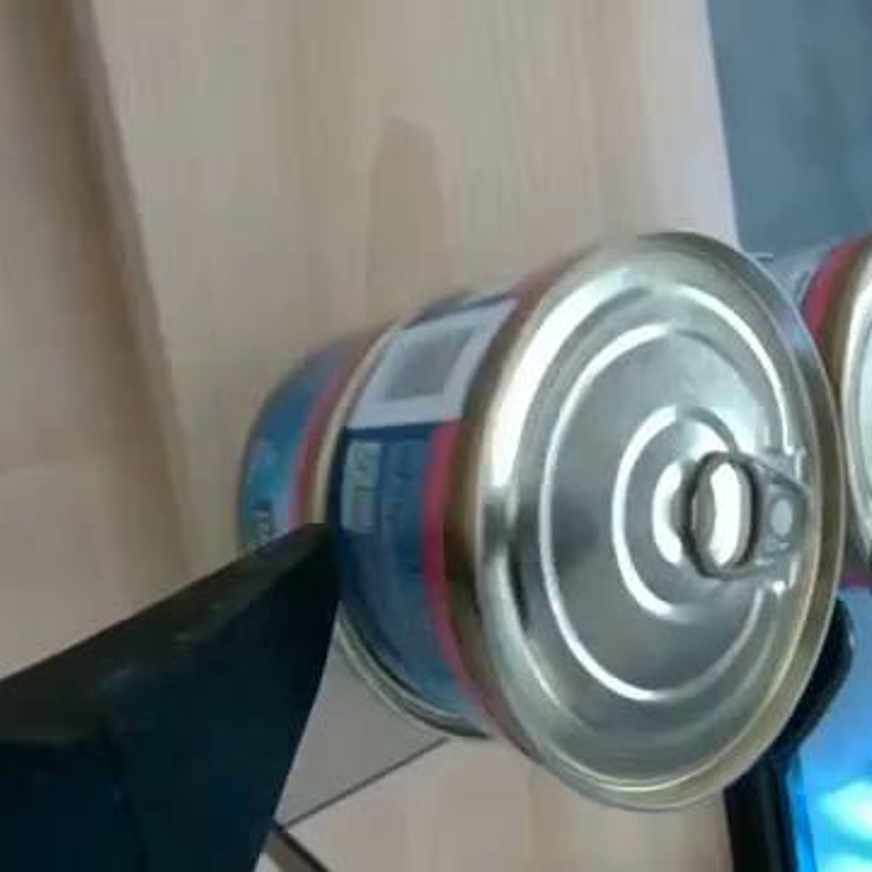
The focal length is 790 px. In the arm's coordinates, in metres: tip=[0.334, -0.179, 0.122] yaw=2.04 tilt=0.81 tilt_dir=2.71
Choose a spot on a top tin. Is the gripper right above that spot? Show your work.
Top tin: pixel (580, 495)
Spot straight below the gripper: (593, 572)
Gap right in the picture ~ -0.004 m
Gap up in the picture ~ 0.011 m
Picture right, in the arm's axes = (cos(yaw), sin(yaw)) = (cos(2.04), sin(2.04)) = (-0.452, 0.892)
Picture up, in the arm's axes = (-sin(yaw), cos(yaw)) = (-0.892, -0.452)
Move = gap right * picture right + gap up * picture up = -0.004 * (-0.452, 0.892) + 0.011 * (-0.892, -0.452) = (-0.008, -0.009) m
Target = tip + move = (0.334, -0.179) + (-0.008, -0.009) = (0.326, -0.188) m
Length of the move = sqrt((-0.008)**2 + (-0.009)**2) = 0.012 m
Lined up (within 0.02 m)? 0.012 < 0.02, so yes
